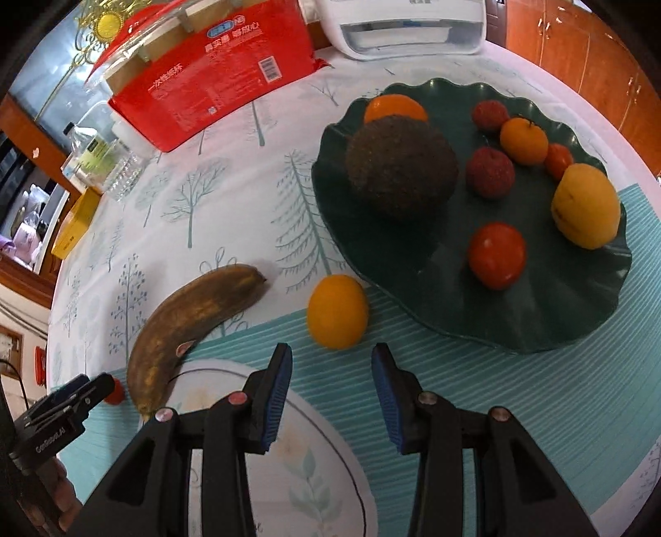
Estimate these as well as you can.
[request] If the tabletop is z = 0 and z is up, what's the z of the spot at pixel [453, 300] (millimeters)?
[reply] Roughly 17 millimeters
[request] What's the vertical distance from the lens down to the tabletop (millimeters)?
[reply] Roughly 134 millimeters
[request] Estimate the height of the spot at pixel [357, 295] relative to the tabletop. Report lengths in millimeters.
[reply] Roughly 25 millimeters
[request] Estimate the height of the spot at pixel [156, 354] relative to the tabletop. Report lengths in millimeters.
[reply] Roughly 28 millimeters
